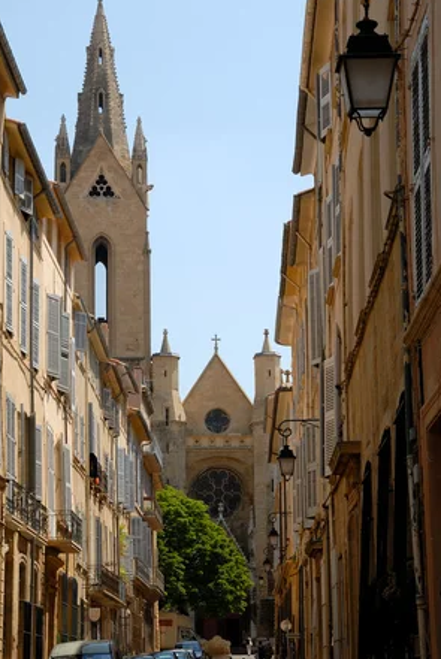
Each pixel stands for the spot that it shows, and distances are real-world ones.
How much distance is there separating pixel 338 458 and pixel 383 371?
5.23 m

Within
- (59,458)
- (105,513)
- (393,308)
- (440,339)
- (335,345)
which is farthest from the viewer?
(105,513)

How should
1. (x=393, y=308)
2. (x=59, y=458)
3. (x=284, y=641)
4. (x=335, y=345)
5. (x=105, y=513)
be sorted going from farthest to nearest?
(x=284, y=641)
(x=105, y=513)
(x=59, y=458)
(x=335, y=345)
(x=393, y=308)

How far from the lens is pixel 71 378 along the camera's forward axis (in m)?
40.7

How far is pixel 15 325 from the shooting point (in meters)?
32.1

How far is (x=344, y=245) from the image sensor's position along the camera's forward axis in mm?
26194

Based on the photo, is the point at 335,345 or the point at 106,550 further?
the point at 106,550

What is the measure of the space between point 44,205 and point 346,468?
583 inches

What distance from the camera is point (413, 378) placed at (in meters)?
14.9

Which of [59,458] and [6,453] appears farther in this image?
[59,458]

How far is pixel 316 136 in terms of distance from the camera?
3511 cm

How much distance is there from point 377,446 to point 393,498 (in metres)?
2.38

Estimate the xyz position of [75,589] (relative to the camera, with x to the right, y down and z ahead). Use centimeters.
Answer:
(-399, 715, 4400)

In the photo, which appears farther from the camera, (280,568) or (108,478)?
(280,568)

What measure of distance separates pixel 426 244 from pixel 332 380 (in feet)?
51.5

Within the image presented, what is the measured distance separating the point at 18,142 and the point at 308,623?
17.9m

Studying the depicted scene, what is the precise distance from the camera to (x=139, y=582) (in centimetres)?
6861

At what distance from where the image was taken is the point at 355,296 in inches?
955

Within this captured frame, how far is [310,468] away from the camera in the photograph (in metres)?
39.6

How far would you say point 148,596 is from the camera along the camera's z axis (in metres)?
77.9

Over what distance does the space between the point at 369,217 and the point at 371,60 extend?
11.6 metres

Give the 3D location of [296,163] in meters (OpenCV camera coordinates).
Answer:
(2.02, -4.39, 42.55)

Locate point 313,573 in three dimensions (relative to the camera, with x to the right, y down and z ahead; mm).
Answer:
(2299, 6046, 39807)
